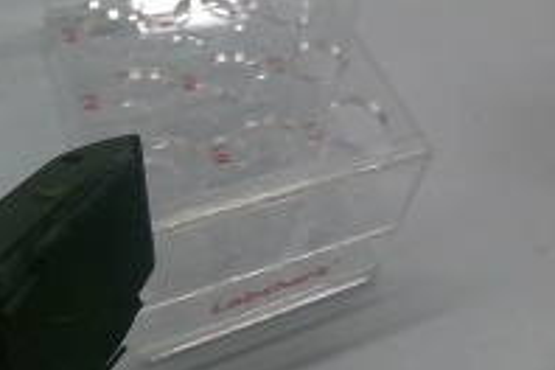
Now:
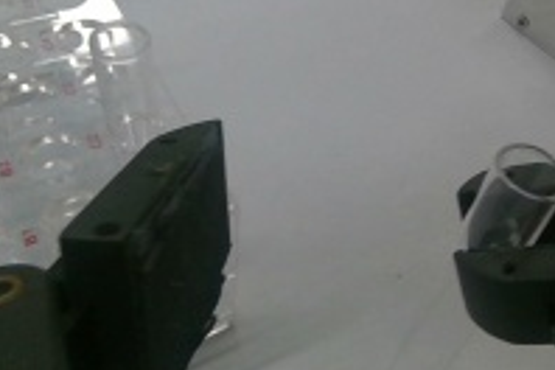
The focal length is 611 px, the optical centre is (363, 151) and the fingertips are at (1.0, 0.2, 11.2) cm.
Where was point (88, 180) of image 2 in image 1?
[270, 103]
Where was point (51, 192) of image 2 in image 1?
[234, 111]
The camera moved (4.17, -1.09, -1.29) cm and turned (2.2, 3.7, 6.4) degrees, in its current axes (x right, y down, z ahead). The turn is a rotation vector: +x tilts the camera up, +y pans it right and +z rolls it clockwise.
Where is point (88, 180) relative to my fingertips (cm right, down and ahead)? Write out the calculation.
Match in image 1: (270, 103)
Lens distortion: small
Without the rotation = (270, 103) rotated by (-2.2, -3.7, -6.4) degrees = (226, 139)
Parallax in x = 226 - 88 = 138 px
Pixels from centre = 226 - 363 = -137 px
Depth = (focal length * move right - pixels from centre * move ahead) / parallax = (611 * 4.17 - (-137) * (-1.29)) / 138 = (2547.87 - 176.73) / 138 = 2371.14 / 138 = 17.2 cm
Right of the camera = (x - centre x) * depth / focal length = (88 - 363) * 17.2 / 611 = -7.7 cm
Down from the camera = (y - centre y) * depth / focal length = (180 - 151) * 17.2 / 611 = 0.8 cm
Offset = (right, down, depth) - fingertips = (-7.7, 0.8, 17.2) - (1.0, 0.2, 11.2) = (-8.7, 0.6, 6.0) cm
Between the fingers? no
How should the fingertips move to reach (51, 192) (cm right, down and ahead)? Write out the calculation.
Match in image 1: (234, 111)
Lens distortion: small
Without the rotation = (234, 111) rotated by (-2.2, -3.7, -6.4) degrees = (190, 151)
Parallax in x = 190 - 51 = 139 px
Pixels from centre = 190 - 363 = -173 px
Depth = (focal length * move right - pixels from centre * move ahead) / parallax = (611 * 4.17 - (-173) * (-1.29)) / 139 = (2547.87 - 223.17) / 139 = 2324.7 / 139 = 16.7 cm
Right of the camera = (x - centre x) * depth / focal length = (51 - 363) * 16.7 / 611 = -8.5 cm
Down from the camera = (y - centre y) * depth / focal length = (192 - 151) * 16.7 / 611 = 1.1 cm
Offset = (right, down, depth) - fingertips = (-8.5, 1.1, 16.7) - (1.0, 0.2, 11.2) = (-9.5, 0.9, 5.5) cm
Between the fingers? no
